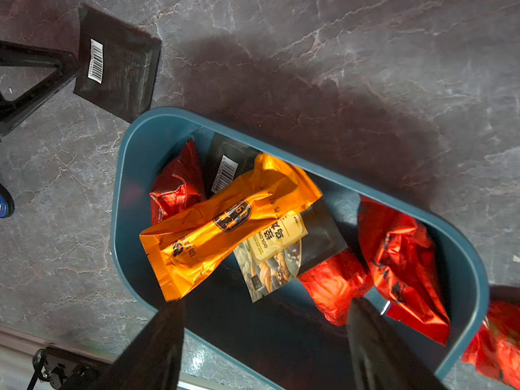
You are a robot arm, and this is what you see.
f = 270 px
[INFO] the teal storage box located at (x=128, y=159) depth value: 0.202 metres.
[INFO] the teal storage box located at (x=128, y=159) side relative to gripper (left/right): Left.
